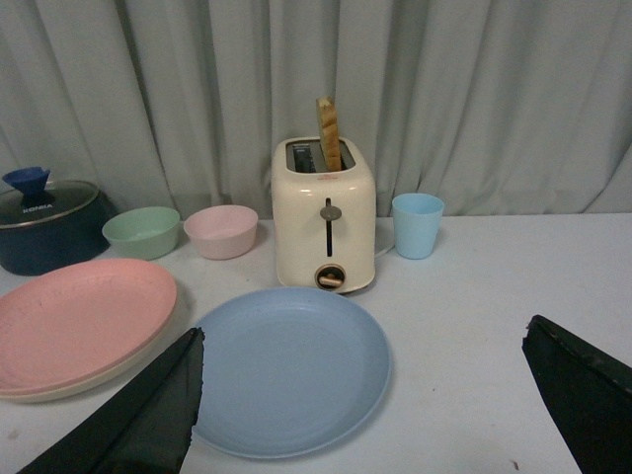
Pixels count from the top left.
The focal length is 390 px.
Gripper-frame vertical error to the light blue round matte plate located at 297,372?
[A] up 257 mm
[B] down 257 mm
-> [B]
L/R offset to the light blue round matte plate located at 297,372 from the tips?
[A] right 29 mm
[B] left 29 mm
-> [B]
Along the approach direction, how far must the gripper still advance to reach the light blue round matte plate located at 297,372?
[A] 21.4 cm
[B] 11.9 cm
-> [A]
